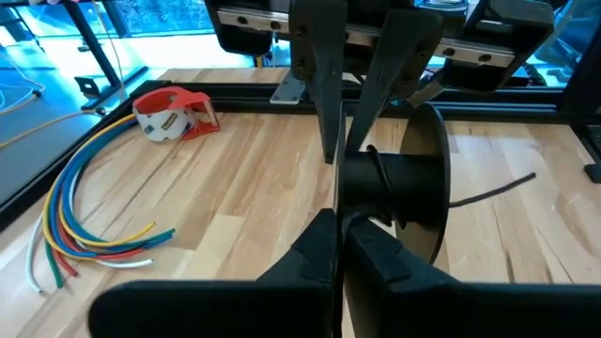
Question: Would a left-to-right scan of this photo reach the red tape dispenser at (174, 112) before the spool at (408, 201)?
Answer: Yes.

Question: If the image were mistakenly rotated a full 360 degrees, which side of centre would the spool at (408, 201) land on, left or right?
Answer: Right.

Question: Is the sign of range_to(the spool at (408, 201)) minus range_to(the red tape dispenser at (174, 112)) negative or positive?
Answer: Negative.

